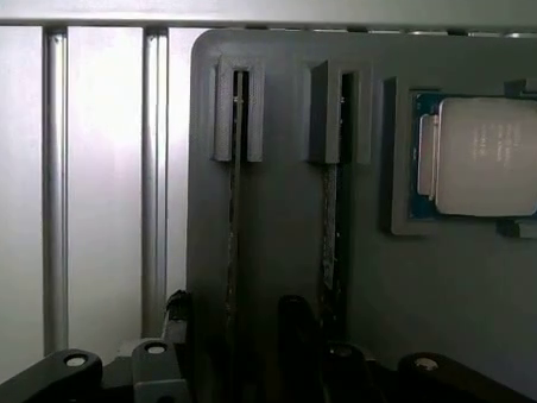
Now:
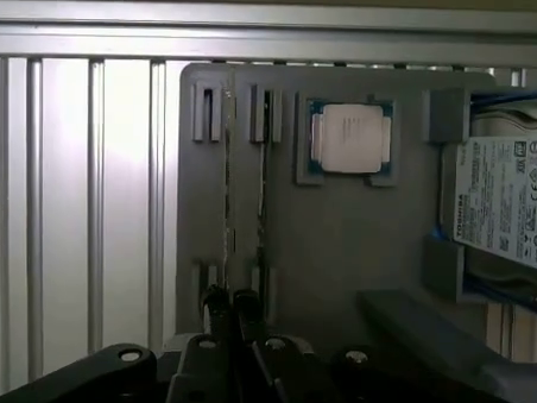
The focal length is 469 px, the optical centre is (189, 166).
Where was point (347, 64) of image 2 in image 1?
[469, 33]
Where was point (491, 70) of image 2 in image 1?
out of view
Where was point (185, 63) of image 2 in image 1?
[201, 31]
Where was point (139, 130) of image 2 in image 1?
[125, 141]
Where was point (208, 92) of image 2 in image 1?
[240, 75]
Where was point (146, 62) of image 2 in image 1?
[137, 31]
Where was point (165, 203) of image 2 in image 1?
[168, 261]
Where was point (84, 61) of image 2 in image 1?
[36, 29]
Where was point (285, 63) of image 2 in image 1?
[367, 31]
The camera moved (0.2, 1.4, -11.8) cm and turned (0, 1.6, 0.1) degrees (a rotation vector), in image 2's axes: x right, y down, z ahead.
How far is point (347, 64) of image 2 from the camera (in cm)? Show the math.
Same point in image 1: (469, 33)
Lens distortion: small
Without the rotation = (469, 33) rotated by (0, -1.6, -0.1) degrees = (451, 35)
Disparity in x = 451 - 347 = 104 px
Pixels from centre = 451 - 189 = 262 px
Depth = (focal length × move right - pixels from centre × move ahead) / disparity = (469 × 0.2 - 262 × (-11.8)) / 104 = (93.8 - (-3091.6)) / 104 = 3185.4 / 104 = 30.6 cm
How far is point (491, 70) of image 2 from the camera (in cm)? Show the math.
Same point in image 1: out of view, so can't triangulate
Estimated depth ≈ 30.8 cm
